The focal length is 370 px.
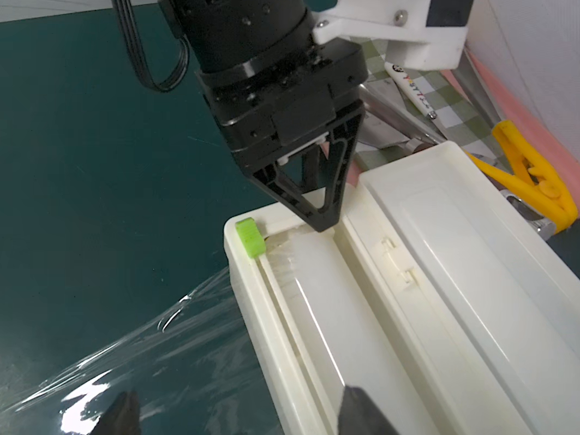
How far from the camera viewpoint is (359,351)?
226 mm

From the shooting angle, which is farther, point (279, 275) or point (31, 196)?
point (31, 196)

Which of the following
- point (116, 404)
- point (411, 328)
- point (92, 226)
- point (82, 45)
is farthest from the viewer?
point (82, 45)

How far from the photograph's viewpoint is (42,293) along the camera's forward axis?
26.1 cm

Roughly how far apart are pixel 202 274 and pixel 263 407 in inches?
4.06

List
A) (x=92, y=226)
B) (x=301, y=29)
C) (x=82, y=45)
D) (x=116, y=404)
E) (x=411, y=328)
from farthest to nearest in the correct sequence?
(x=82, y=45) > (x=92, y=226) > (x=411, y=328) > (x=301, y=29) > (x=116, y=404)

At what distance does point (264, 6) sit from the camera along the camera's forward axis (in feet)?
0.485

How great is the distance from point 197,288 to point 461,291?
182 millimetres

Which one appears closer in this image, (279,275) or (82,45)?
(279,275)

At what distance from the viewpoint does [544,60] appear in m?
0.403

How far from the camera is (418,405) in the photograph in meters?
0.223

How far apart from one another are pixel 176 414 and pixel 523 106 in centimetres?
43.4

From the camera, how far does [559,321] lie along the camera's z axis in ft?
0.803

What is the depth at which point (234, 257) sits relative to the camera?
0.229 meters

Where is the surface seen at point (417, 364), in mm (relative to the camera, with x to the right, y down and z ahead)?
(69, 77, 226)

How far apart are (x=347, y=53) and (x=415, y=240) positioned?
0.133 meters

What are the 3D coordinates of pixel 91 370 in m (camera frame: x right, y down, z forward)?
(-0.141, 0.102, 0.241)

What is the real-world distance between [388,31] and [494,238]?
0.496 feet

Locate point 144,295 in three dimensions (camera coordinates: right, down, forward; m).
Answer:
(-0.117, 0.058, 0.277)

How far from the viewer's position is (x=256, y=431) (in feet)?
0.803

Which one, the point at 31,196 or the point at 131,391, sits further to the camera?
the point at 31,196

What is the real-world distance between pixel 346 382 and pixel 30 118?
38.5 cm

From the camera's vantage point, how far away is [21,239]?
0.916 ft
